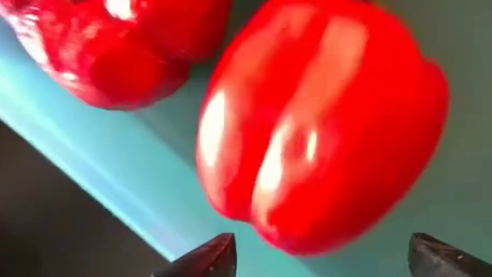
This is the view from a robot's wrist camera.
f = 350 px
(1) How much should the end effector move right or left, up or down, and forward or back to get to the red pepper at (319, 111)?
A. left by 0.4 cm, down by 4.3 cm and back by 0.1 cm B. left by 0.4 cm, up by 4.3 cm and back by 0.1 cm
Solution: B. left by 0.4 cm, up by 4.3 cm and back by 0.1 cm
